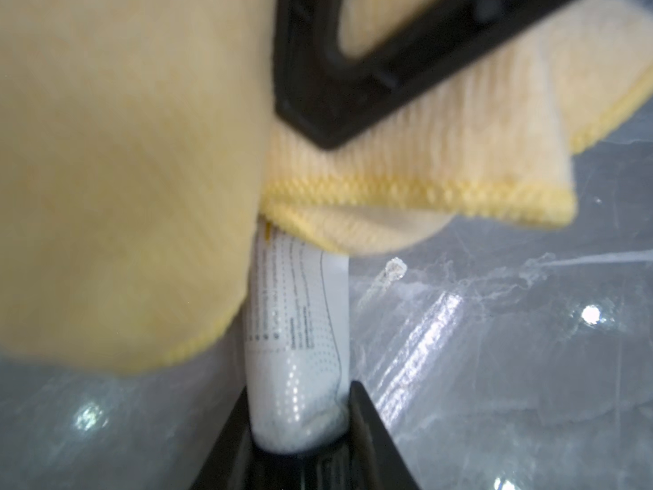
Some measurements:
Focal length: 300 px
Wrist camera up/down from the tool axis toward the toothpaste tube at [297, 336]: up
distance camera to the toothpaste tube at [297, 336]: 3 inches
